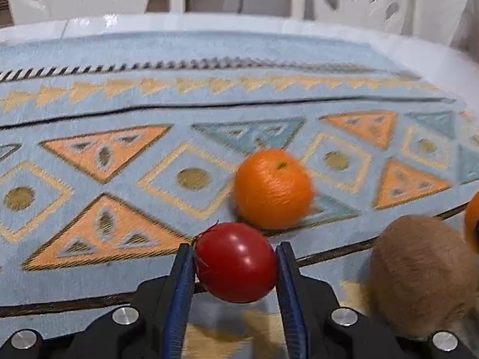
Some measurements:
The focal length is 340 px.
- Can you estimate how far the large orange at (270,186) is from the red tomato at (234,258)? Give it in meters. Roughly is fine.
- 0.06 m
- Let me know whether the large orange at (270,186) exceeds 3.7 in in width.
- nope
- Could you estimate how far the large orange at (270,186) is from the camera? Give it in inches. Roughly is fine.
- 6 in
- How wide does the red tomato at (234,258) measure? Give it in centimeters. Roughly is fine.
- 3 cm
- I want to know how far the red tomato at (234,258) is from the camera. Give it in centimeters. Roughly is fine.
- 11 cm
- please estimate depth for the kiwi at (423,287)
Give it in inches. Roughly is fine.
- 5 in
